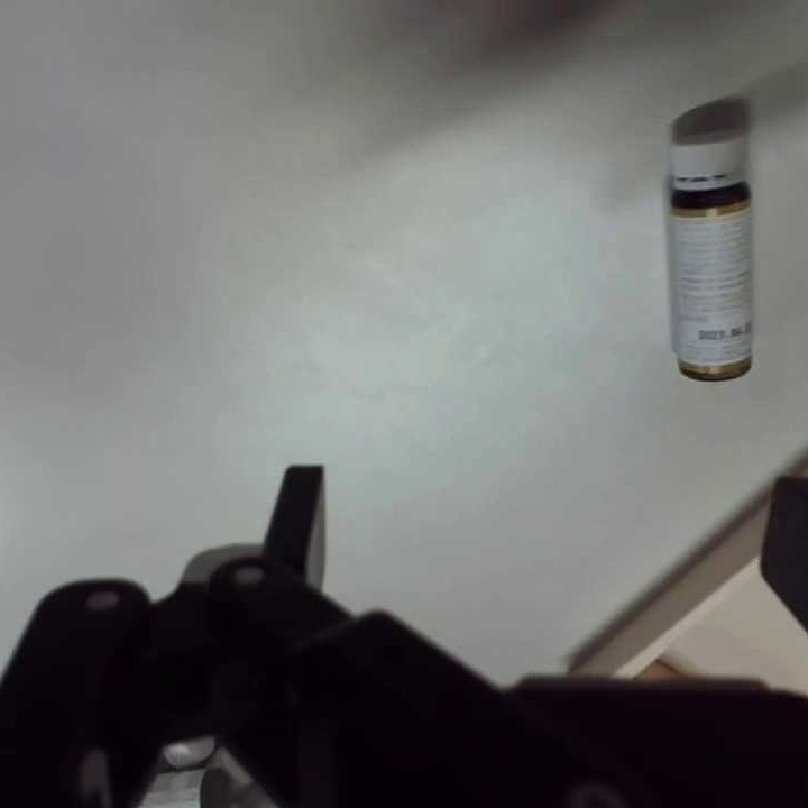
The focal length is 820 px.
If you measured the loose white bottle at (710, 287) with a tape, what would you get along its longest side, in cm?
Around 9.0 centimetres.
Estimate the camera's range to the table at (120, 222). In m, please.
Around 0.302 metres.
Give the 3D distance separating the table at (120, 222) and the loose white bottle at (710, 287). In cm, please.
Around 20.9 centimetres.
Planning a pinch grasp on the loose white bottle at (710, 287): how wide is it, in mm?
Around 26 millimetres.
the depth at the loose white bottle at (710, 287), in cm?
Around 27.1 centimetres.
